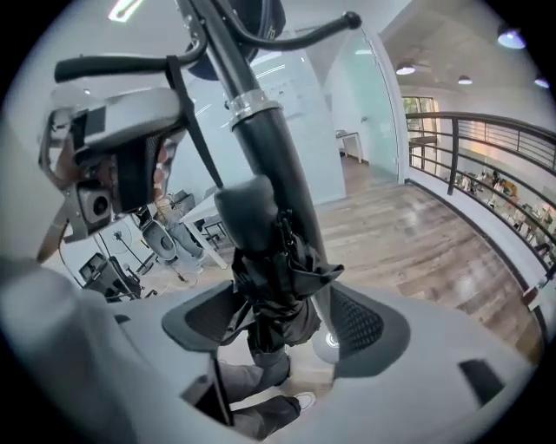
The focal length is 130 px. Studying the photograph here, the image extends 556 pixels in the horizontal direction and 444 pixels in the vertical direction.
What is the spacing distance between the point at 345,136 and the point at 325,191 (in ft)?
6.336

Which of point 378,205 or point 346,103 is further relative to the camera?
point 346,103

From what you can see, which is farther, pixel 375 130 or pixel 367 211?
pixel 375 130

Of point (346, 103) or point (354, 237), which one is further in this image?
point (346, 103)

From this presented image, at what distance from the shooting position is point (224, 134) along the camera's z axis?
1.526m

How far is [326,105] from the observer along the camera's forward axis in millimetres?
1223

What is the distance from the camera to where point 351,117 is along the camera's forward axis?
7.074 ft

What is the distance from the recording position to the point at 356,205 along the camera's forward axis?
5.012 ft

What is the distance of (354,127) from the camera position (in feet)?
7.790

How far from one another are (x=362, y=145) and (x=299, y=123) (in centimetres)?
211.3

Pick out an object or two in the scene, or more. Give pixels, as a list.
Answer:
- umbrella (269, 259)

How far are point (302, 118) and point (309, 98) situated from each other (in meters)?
0.264

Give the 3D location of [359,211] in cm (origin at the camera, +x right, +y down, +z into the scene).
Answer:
(94.1, -8.4, 143.0)

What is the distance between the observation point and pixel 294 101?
124.6cm

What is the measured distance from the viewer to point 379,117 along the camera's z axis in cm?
141.5

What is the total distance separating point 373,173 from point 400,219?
58.52 inches

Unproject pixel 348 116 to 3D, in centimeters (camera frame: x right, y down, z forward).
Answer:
(147.2, -220.6, 221.6)

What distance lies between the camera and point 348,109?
2072 millimetres
